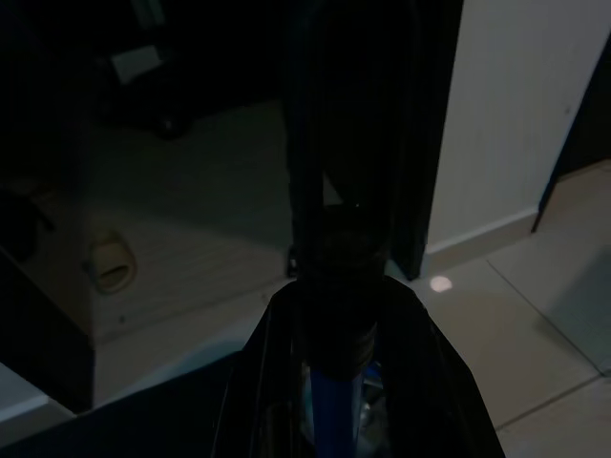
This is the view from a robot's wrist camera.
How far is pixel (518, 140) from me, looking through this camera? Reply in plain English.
Looks like 742 mm.
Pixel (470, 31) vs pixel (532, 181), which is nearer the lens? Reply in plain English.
Pixel (470, 31) sits closer.
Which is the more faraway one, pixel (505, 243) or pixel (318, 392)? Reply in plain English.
Pixel (505, 243) lies farther out.
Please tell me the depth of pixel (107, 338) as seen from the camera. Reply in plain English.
Close to 872 mm.
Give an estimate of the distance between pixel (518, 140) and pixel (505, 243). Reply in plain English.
It's about 291 mm.
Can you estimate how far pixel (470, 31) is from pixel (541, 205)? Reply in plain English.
Looks like 525 mm.
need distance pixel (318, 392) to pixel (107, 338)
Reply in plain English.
Roughly 904 mm in a straight line.
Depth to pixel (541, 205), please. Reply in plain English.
I'd say 894 mm.
